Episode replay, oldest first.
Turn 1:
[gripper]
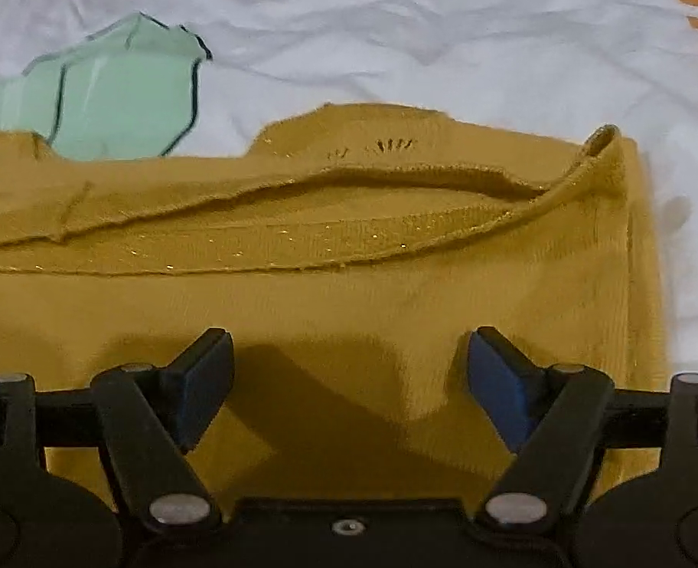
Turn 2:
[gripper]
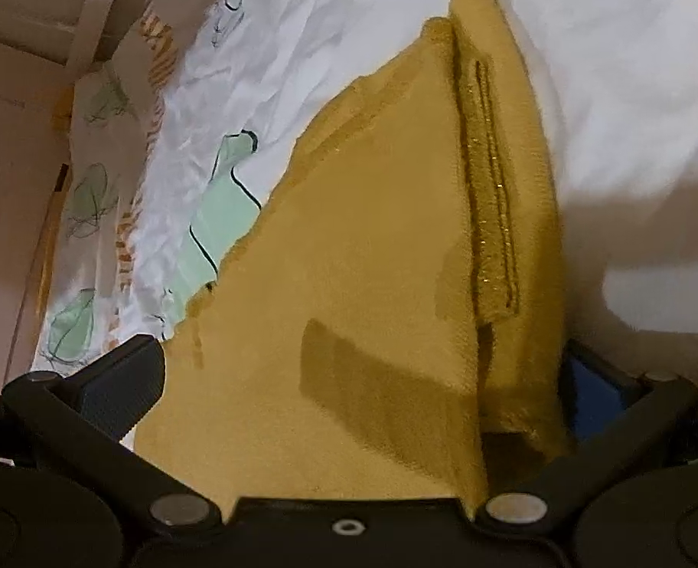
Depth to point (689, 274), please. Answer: 9.2 cm
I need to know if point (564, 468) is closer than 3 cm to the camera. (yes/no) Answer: No
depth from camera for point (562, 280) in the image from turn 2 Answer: 11.9 cm
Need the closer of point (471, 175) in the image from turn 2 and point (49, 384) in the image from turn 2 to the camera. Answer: Point (49, 384) in the image from turn 2
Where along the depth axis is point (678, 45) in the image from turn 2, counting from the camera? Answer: 9.9 cm
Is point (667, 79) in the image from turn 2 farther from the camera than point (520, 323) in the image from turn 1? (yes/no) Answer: No
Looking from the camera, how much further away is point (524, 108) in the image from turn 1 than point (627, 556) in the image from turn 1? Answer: 16.5 cm
